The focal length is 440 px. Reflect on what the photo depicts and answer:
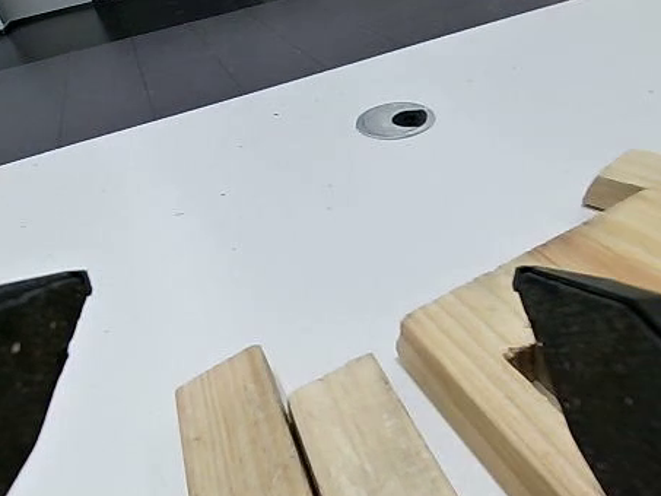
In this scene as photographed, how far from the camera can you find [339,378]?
0.535 feet

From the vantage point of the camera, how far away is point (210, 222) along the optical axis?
0.982 feet

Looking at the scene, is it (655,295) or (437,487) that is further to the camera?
(437,487)

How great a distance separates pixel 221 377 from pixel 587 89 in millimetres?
368

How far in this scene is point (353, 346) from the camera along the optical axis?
20.1 centimetres

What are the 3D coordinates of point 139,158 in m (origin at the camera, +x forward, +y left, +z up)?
(0.390, 0.166, 0.078)

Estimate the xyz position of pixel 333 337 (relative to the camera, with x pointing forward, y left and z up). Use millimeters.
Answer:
(207, -1, -43)

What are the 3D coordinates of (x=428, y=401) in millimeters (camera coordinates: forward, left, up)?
(172, -39, -61)

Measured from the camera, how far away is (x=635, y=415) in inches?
2.47

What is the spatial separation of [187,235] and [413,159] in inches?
6.62

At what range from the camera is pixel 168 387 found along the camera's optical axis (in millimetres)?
197

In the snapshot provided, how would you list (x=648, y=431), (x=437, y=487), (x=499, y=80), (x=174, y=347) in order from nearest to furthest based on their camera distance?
(x=648, y=431)
(x=437, y=487)
(x=174, y=347)
(x=499, y=80)

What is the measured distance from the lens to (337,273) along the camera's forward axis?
242mm

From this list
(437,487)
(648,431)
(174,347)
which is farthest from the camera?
(174,347)

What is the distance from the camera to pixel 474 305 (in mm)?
172

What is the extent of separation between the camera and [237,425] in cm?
15.3

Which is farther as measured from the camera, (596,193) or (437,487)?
(596,193)

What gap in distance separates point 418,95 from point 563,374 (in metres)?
0.365

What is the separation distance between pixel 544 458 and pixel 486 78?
368 millimetres

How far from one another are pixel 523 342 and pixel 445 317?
29 mm

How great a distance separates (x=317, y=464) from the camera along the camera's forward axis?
0.142 metres

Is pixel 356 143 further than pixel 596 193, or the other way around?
pixel 356 143
